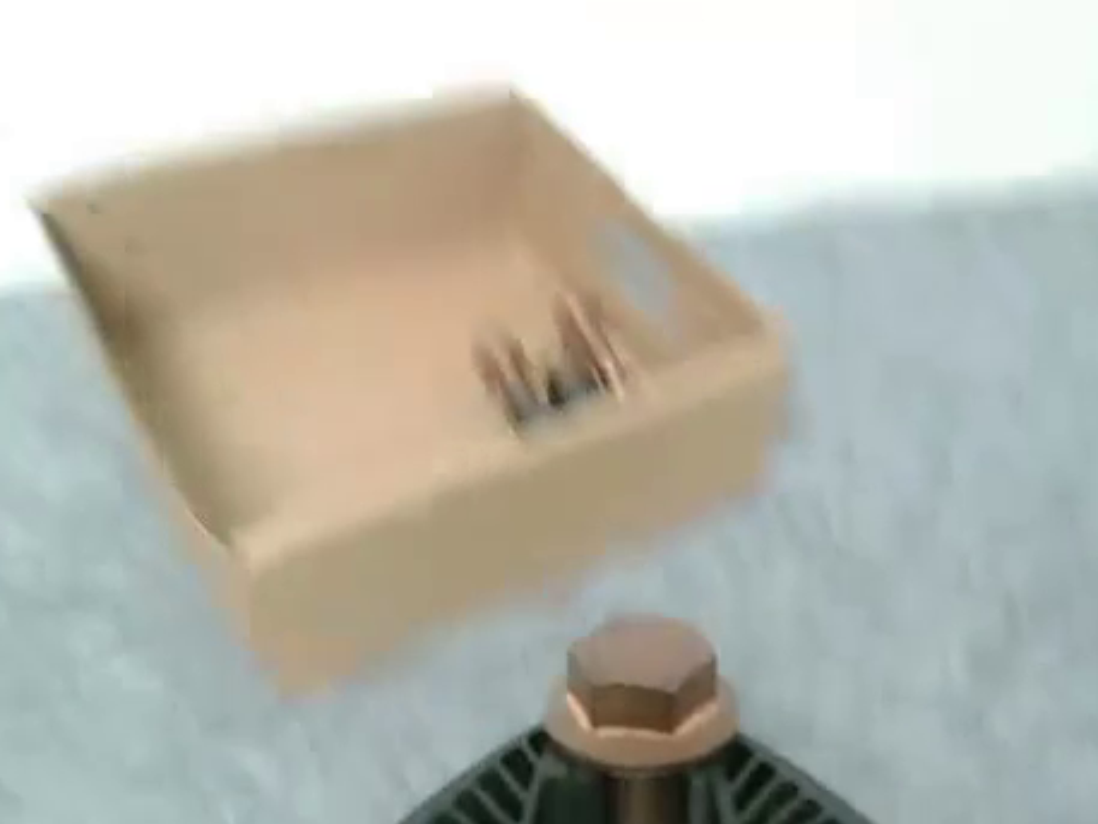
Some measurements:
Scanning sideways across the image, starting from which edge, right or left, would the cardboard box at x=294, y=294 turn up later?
right

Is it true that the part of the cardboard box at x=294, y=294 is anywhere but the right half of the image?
yes

